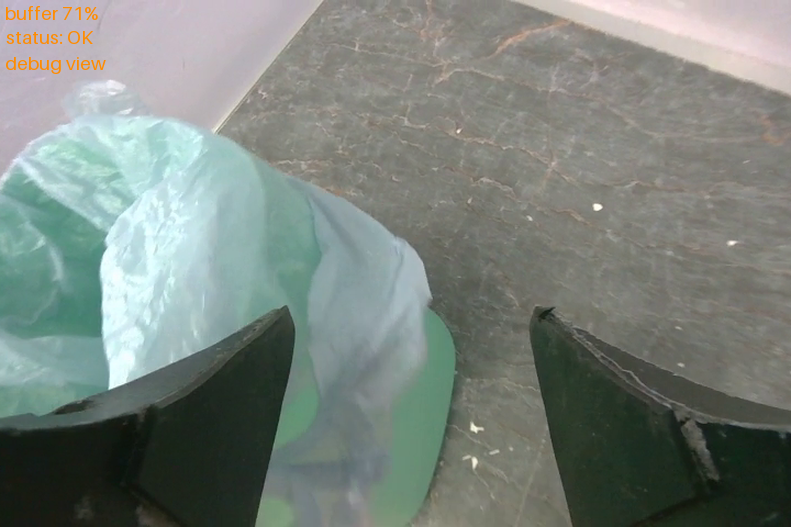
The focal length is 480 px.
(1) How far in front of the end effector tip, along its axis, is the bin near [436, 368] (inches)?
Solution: 3.6
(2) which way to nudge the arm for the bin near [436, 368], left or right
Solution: right
